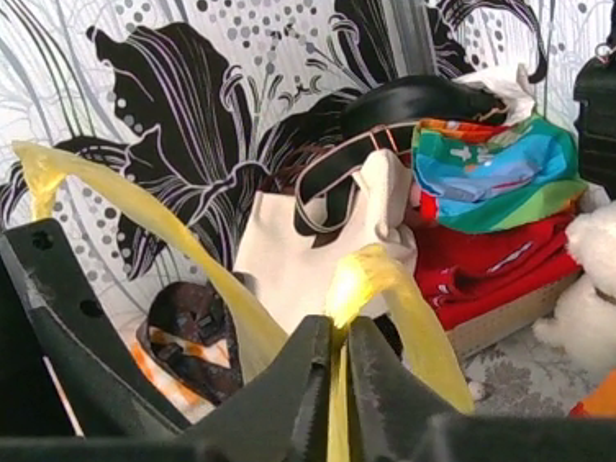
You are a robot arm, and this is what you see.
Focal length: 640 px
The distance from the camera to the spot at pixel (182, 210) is 0.888 metres.
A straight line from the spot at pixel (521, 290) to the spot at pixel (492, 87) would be 0.284 metres long.
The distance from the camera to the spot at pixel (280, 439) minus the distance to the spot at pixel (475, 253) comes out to -0.661 metres.
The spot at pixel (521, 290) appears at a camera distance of 0.689 metres.
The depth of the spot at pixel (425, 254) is 0.751 metres.
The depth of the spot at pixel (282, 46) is 0.865 metres.
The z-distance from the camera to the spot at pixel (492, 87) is 0.821 metres.
